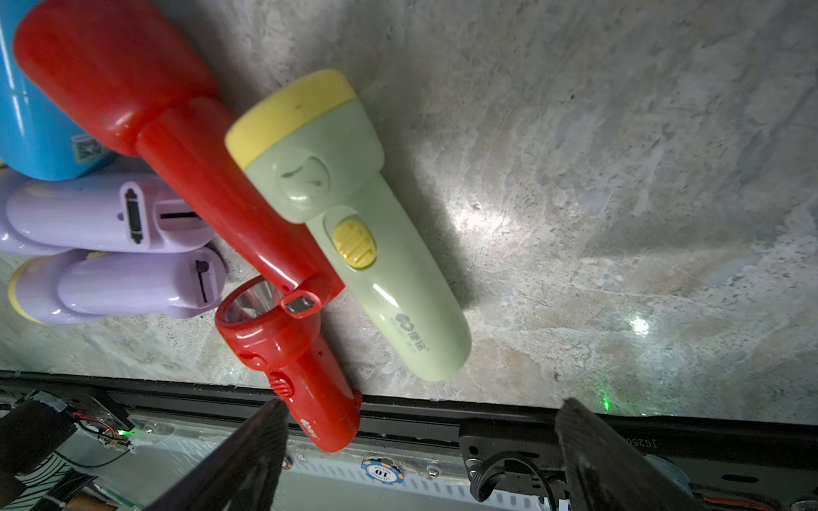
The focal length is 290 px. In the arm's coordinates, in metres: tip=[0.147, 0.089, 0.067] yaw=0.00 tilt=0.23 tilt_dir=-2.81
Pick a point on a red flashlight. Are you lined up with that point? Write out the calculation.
Red flashlight: pixel (213, 176)
Spot straight below the gripper: (432, 350)
Error right in the image: about -0.085 m
Error up in the image: about 0.061 m
Image right, in the arm's axes = (cos(yaw), sin(yaw)) = (cos(0.00), sin(0.00)) = (1.000, 0.000)
Image up, in the arm's axes = (-sin(yaw), cos(yaw)) = (0.000, 1.000)
Move = error right * image right + error up * image up = -0.085 * (1.000, 0.000) + 0.061 * (0.000, 1.000) = (-0.085, 0.061) m
New position = tip + move = (0.147, 0.089) + (-0.085, 0.061) = (0.062, 0.150) m
Length of the move = sqrt((-0.085)^2 + 0.061^2) = 0.105 m
Lined up (within 0.02 m)? 0.105 >= 0.02, so no
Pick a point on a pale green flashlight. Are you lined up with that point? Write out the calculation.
Pale green flashlight: pixel (355, 229)
Spot straight below the gripper: (432, 350)
Error right in the image: about -0.028 m
Error up in the image: about 0.049 m
Image right, in the arm's axes = (cos(yaw), sin(yaw)) = (cos(0.00), sin(0.00)) = (1.000, 0.000)
Image up, in the arm's axes = (-sin(yaw), cos(yaw)) = (0.000, 1.000)
Move = error right * image right + error up * image up = -0.028 * (1.000, 0.000) + 0.049 * (0.000, 1.000) = (-0.028, 0.049) m
New position = tip + move = (0.147, 0.089) + (-0.028, 0.049) = (0.119, 0.138) m
Length of the move = sqrt((-0.028)^2 + 0.049^2) = 0.056 m
Lined up (within 0.02 m)? 0.056 >= 0.02, so no
